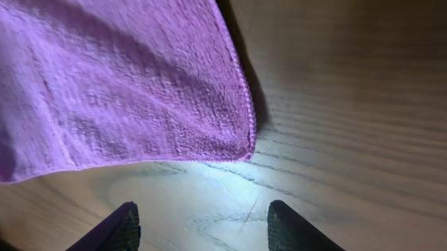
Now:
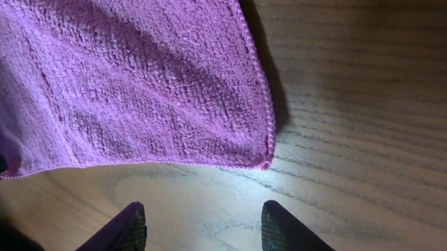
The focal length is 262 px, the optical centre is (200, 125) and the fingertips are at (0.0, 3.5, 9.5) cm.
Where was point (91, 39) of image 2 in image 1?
[95, 49]
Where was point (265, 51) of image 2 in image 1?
[246, 60]
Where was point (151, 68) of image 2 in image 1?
[149, 75]
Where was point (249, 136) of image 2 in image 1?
[234, 133]
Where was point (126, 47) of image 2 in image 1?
[127, 57]
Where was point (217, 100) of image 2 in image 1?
[206, 102]
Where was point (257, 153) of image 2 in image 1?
[241, 147]
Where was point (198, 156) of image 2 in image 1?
[189, 153]
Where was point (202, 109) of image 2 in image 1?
[194, 109]
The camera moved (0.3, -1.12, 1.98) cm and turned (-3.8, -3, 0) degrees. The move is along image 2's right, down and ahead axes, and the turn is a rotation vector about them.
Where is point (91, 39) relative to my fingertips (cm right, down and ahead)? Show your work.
Same point in image 1: (95, 49)
Lens distortion: small
With the camera's turn undone = (95, 49) rotated by (3.8, 3, 0) degrees = (109, 31)
Parallax in x = 109 − 91 = 18 px
Pixels from centre = 109 − 200 = -91 px
Depth = (focal length × move right − pixels from centre × move ahead) ÷ parallax = (262 × 0.3 − (-91) × 1.98) ÷ 18 = (78.6 − (-180.18)) ÷ 18 = 258.78 ÷ 18 = 14.4 cm
Right of the camera = (x − centre x) × depth ÷ focal length = (91 − 200) × 14.4 ÷ 262 = -6.0 cm
Down from the camera = (y − centre y) × depth ÷ focal length = (39 − 125) × 14.4 ÷ 262 = -4.7 cm
From the fingertips = (right, down, depth) − fingertips = (-6.0, -4.7, 14.4) − (0.0, 3.5, 9.5) = (-6.0, -8.2, 4.9) cm
Between the fingers? no
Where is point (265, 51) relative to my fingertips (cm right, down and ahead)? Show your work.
Same point in image 1: (246, 60)
Lens distortion: small
With the camera's turn undone = (246, 60) rotated by (3.8, 3, 0) degrees = (261, 40)
Parallax in y = 40 − 51 = -11 px
Pixels from centre = 40 − 125 = -85 px
Depth = (focal length × move down − pixels from centre × move ahead) ÷ parallax = (262 × (-1.12) − (-85) × 1.98) ÷ (-11) = (-293.44 − (-168.3)) ÷ (-11) = -125.14 ÷ (-11) = 11.4 cm
Right of the camera = (x − centre x) × depth ÷ focal length = (265 − 200) × 11.4 ÷ 262 = 2.8 cm
Down from the camera = (y − centre y) × depth ÷ focal length = (51 − 125) × 11.4 ÷ 262 = -3.2 cm
From the fingertips = (right, down, depth) − fingertips = (2.8, -3.2, 11.4) − (0.0, 3.5, 9.5) = (2.8, -6.7, 1.9) cm
Between the fingers? no
